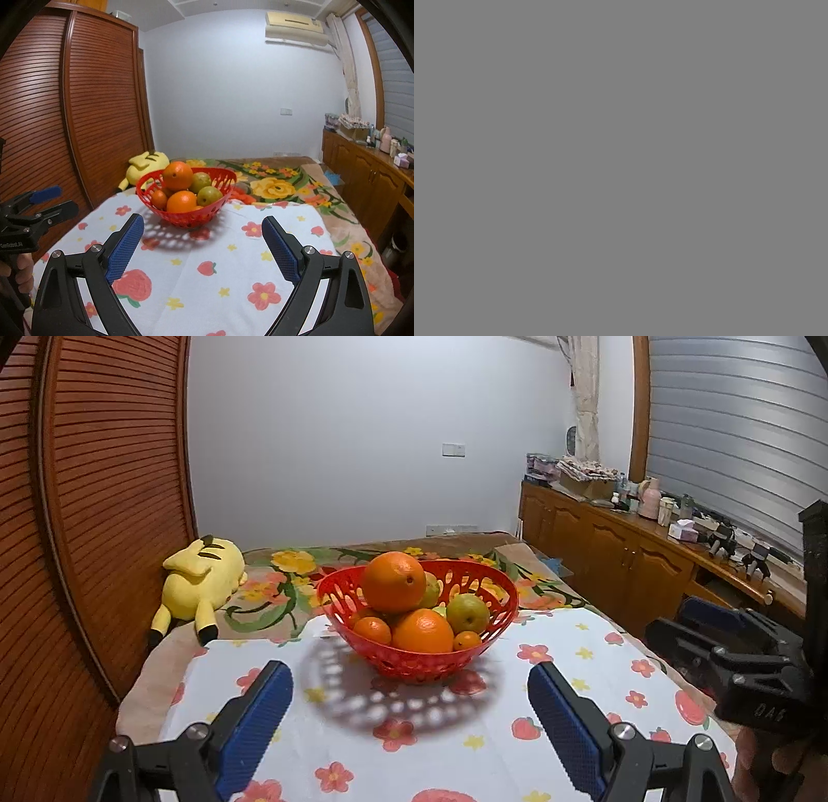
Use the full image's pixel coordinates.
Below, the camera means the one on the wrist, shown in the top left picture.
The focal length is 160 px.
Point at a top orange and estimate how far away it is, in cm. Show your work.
Pixel: (177, 175)
Edges: (162, 178), (193, 174)
Apparent span = sqrt((193 - 162)**2 + (178 - 174)**2) = 31 px
Actual span ~ 7.3 cm
Depth = focal length * actual span / apparent span = 160 * 7.3 / 31 = 37.7 cm
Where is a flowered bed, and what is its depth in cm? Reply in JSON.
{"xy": [279, 181], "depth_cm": 105.1}
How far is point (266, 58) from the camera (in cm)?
154.2
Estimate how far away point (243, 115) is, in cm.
195.8
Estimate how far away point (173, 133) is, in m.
2.29
